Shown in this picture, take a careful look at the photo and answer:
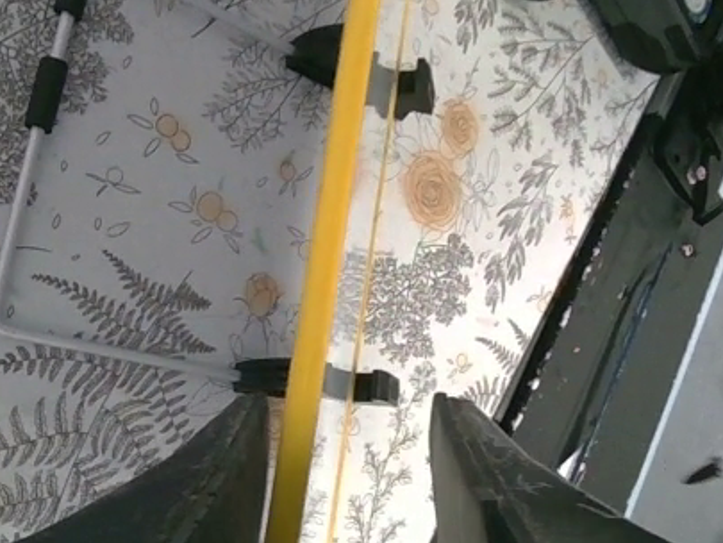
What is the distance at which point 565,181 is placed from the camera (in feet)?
1.55

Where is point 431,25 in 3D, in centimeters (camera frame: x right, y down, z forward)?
(3.7, -12.9, 41.3)

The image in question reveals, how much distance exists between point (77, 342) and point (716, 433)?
1.545 feet

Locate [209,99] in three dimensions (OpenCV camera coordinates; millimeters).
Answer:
(-65, -73, 332)

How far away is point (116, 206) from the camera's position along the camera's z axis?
0.998 ft

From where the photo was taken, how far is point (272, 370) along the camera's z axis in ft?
1.09

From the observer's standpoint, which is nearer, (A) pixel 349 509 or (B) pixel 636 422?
(A) pixel 349 509

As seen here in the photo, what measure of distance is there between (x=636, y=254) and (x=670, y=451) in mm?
140

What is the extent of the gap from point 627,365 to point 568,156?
14.2 centimetres

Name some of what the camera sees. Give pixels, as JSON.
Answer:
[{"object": "white wire stand", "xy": [29, 150]}]

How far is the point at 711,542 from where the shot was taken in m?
0.55

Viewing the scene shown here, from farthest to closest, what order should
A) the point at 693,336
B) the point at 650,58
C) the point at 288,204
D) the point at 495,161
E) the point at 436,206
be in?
the point at 693,336
the point at 650,58
the point at 495,161
the point at 436,206
the point at 288,204

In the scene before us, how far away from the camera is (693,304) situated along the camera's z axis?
0.55 metres

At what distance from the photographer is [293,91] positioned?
0.36 meters

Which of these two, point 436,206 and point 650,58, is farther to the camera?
point 650,58

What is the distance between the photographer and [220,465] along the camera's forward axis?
0.10 m

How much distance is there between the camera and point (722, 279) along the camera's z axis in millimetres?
578

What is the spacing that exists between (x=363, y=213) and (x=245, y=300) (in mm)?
78
